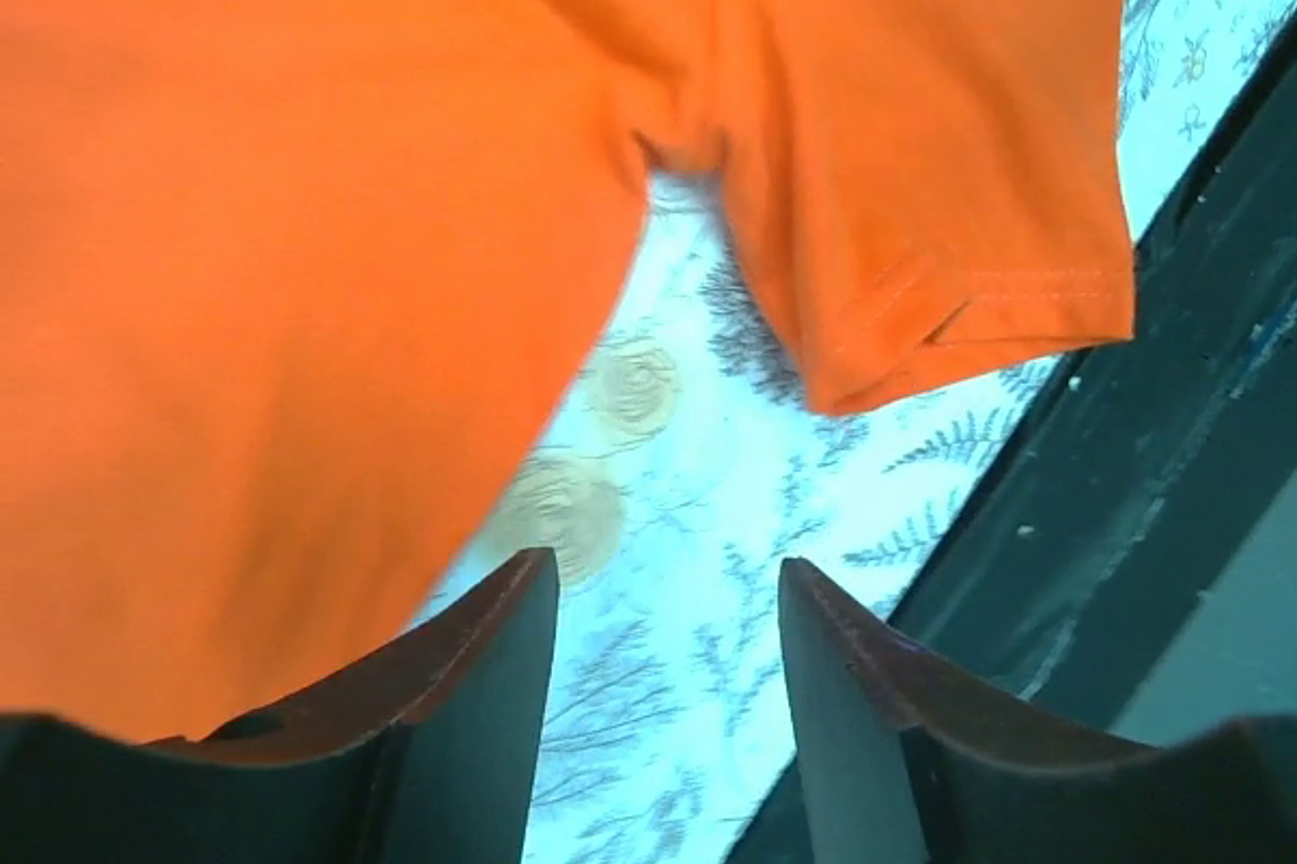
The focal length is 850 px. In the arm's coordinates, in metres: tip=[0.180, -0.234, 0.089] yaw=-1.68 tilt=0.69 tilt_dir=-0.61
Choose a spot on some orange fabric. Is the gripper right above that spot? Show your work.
Orange fabric: pixel (309, 296)
Spot straight below the gripper: (557, 463)
Gap right in the image ~ -0.054 m
Gap up in the image ~ 0.044 m
Image right, in the arm's axes = (cos(yaw), sin(yaw)) = (cos(-1.68), sin(-1.68)) = (-0.109, -0.994)
Image up, in the arm's axes = (-sin(yaw), cos(yaw)) = (0.994, -0.109)
Move = gap right * image right + gap up * image up = -0.054 * (-0.109, -0.994) + 0.044 * (0.994, -0.109) = (0.050, 0.049) m
New position = tip + move = (0.180, -0.234) + (0.050, 0.049) = (0.230, -0.185) m
Length of the move = sqrt(0.050**2 + 0.049**2) = 0.070 m
Lined up (within 0.02 m)? 0.070 >= 0.02, so no
